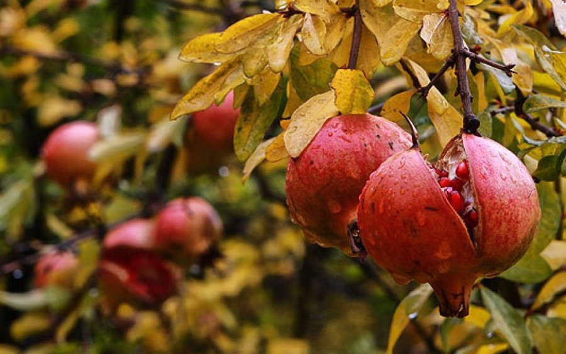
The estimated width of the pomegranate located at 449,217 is 7.5 centimetres.
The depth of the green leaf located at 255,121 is 65.2 centimetres.
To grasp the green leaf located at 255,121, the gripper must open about 1.6 centimetres.
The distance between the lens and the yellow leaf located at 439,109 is 59.5 centimetres.
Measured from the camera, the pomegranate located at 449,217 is 52.1 centimetres away.
